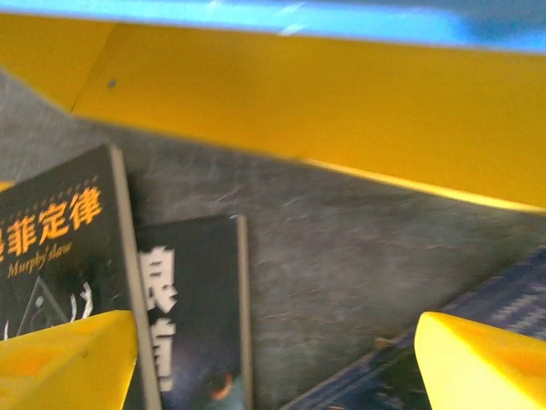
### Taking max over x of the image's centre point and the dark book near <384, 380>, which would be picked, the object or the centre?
The object.

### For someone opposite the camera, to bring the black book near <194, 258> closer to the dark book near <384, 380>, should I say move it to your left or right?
Left.

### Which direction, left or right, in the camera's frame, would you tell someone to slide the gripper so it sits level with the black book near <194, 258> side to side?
Left.

